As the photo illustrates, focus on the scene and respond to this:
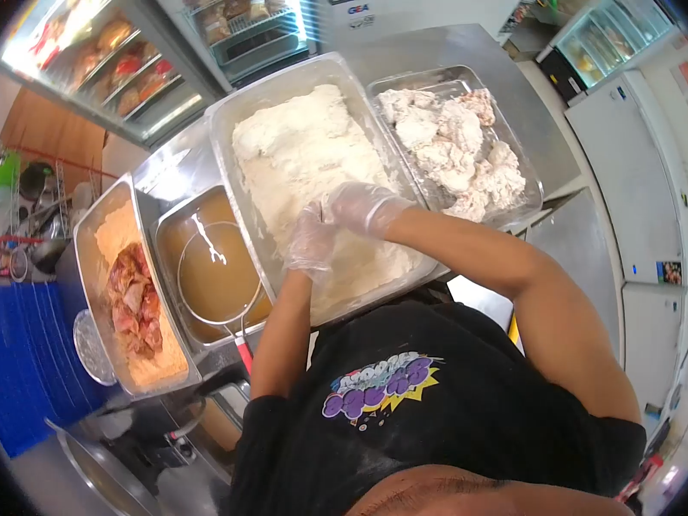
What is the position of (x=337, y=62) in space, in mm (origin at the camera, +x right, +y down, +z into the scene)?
(-17, -412, 445)

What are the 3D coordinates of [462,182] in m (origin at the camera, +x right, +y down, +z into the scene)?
(0.226, -0.144, 0.454)

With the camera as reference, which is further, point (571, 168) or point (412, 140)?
point (571, 168)

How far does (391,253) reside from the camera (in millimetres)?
528

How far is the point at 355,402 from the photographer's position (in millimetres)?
235

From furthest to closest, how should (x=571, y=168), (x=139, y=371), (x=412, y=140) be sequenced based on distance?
(x=571, y=168) > (x=139, y=371) > (x=412, y=140)

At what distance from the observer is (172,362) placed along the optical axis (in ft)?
1.780

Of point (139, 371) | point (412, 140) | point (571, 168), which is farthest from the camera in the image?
point (571, 168)

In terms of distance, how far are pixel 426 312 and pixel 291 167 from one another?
413mm

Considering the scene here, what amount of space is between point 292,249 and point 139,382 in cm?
62.4

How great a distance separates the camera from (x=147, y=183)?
593mm

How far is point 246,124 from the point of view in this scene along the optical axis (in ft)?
1.729

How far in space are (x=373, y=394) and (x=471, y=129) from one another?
476 millimetres

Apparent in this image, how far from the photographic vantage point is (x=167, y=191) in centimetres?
59.6

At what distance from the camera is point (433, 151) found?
435 millimetres

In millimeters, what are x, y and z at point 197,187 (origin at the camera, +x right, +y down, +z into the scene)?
(-388, -185, 602)

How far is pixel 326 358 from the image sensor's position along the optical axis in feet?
1.228

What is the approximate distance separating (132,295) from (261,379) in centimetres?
46.4

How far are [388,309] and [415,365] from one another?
163 millimetres

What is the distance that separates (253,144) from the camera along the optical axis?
518mm

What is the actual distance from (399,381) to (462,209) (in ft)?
1.044
